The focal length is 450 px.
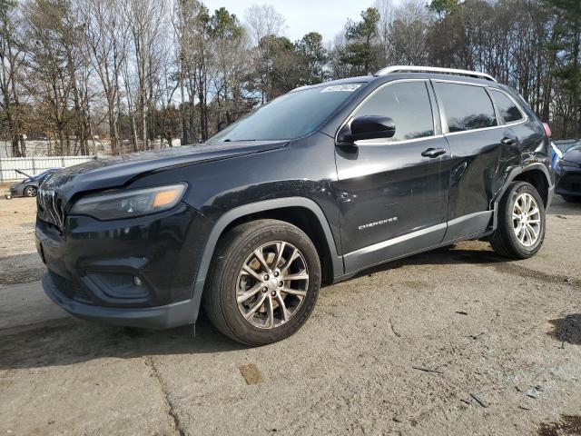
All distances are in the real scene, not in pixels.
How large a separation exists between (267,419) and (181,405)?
1.52ft

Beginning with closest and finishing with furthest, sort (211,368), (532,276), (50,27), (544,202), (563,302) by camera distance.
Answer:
(211,368) < (563,302) < (532,276) < (544,202) < (50,27)

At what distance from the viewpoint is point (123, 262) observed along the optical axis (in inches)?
95.0

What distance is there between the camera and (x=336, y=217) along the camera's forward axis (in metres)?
3.05

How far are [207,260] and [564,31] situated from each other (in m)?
39.5

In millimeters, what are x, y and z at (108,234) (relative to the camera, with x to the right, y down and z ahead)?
(-977, 90, 2408)

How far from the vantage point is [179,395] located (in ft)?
7.76

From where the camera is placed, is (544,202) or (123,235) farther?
(544,202)

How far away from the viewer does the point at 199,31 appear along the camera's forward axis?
43.5 metres

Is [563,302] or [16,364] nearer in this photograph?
[16,364]

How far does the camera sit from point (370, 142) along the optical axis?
3320 mm

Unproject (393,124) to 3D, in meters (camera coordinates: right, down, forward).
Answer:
(0.70, -0.63, 3.06)

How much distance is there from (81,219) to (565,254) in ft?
15.5

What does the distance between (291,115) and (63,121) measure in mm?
40997

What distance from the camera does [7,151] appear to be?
38.1 m

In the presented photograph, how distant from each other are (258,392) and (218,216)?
981mm

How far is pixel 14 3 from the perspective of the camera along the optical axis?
119 feet

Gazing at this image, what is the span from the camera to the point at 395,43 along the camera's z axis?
47188 millimetres

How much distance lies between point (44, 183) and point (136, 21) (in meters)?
40.4

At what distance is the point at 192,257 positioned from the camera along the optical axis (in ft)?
8.24

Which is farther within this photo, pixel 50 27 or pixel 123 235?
pixel 50 27

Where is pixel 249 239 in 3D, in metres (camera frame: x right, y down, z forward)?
(-0.25, 0.13, 2.67)

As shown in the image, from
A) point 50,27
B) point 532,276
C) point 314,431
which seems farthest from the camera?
point 50,27
